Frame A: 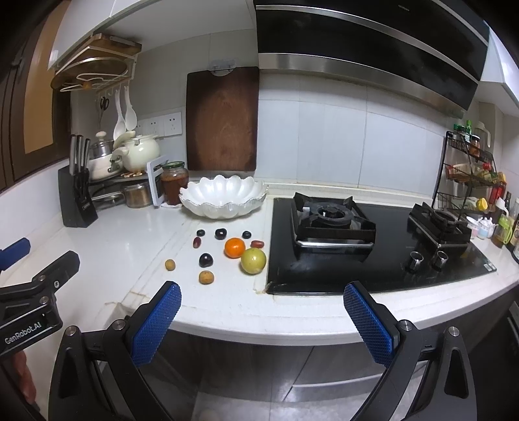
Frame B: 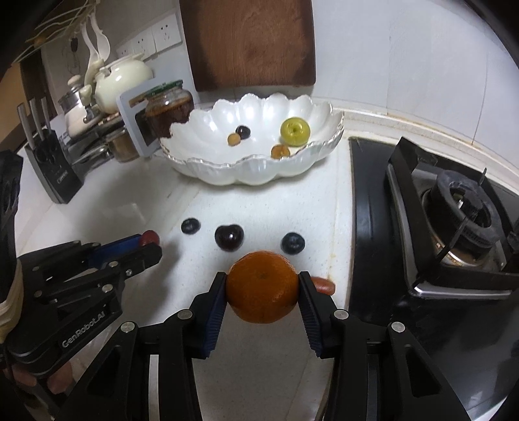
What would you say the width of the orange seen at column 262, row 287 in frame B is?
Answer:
41mm
